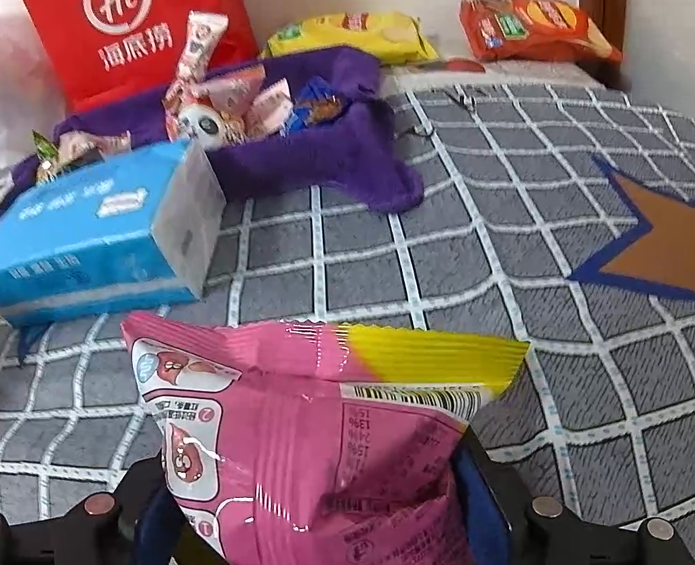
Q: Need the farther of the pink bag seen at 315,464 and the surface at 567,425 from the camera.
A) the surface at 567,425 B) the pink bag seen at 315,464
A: A
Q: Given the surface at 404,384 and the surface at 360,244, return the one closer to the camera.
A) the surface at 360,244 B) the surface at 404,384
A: B
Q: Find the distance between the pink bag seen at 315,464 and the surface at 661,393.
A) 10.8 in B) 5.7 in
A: B
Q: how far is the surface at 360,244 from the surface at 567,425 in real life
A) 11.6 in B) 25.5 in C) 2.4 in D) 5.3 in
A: D
